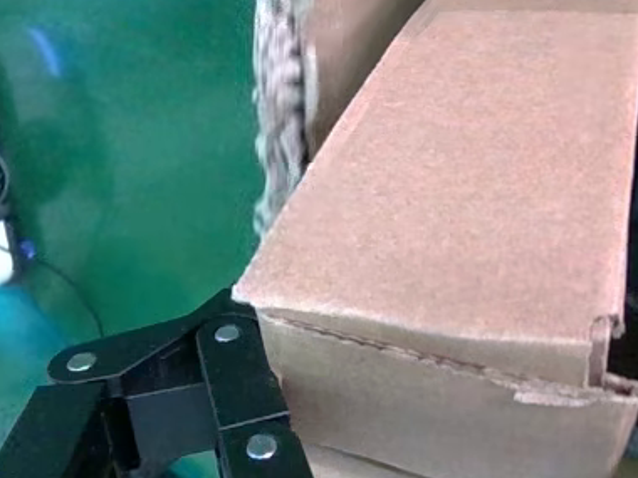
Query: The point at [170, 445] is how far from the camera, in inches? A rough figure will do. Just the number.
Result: 5
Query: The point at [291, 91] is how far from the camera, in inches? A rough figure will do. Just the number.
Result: 8
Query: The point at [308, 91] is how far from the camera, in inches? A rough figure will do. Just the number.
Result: 8
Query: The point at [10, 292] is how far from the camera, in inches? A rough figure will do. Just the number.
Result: 78
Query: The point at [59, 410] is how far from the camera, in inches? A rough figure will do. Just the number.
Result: 4
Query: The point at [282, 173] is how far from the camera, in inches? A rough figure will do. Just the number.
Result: 8
